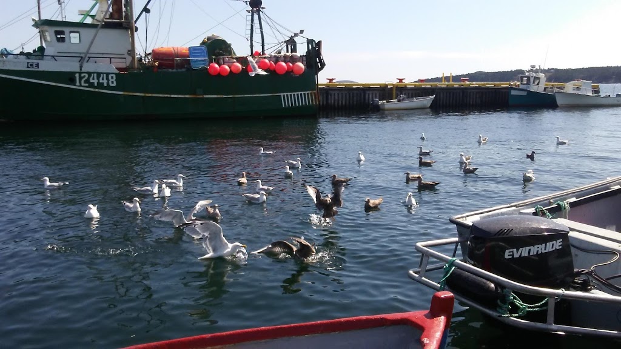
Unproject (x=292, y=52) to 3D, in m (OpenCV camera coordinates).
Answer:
(-1.68, -11.12, 47.56)

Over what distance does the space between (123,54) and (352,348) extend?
39.1 m

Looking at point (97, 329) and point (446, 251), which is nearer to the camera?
point (97, 329)

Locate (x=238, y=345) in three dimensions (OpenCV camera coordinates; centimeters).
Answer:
(-75, 179, 549)

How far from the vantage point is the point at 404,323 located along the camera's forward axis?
5.69 meters

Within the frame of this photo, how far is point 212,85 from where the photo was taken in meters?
40.1

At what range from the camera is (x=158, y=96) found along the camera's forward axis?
3900 cm

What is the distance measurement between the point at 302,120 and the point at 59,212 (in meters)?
30.1

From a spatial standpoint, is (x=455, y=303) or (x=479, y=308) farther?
(x=455, y=303)

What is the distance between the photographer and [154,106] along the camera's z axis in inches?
1543

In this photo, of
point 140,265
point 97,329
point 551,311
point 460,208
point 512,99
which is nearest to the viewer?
point 551,311

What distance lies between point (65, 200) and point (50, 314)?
27.5ft

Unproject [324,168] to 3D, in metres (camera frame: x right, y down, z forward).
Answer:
(0.59, -0.28, 22.62)

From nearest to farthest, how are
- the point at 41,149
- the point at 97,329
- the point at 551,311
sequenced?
the point at 551,311, the point at 97,329, the point at 41,149

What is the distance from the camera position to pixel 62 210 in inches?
591

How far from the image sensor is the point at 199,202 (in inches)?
560

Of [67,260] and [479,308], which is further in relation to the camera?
[67,260]

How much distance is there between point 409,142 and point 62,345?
25.7 m

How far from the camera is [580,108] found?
201ft

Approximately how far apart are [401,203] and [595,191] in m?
6.06

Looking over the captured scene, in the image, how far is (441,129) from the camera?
3875cm

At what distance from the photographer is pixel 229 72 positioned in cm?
3972

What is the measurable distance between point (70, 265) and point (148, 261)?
1548 mm
